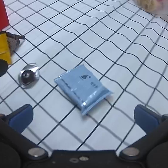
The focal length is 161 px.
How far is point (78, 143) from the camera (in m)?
0.213
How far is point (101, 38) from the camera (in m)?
0.340
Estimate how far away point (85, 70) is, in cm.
27.7
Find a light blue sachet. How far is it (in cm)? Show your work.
Location: (84, 89)
Edge pixels: (68, 98), (95, 76)
Span in the image = √((95 − 68)² + (98 − 76)²) = 35 px
Physical span ≈ 5.6 cm
Depth = focal length × physical span / span in the image = 161 × 5.6 / 35 = 25.8 cm
